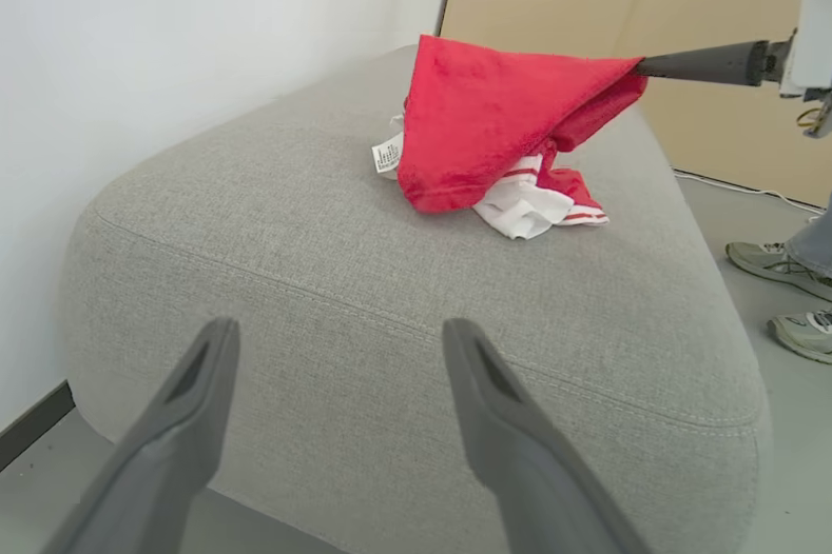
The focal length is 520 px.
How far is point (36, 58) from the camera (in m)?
0.42
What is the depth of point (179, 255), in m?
0.35
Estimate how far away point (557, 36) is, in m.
1.56
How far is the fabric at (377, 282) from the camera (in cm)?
35.6
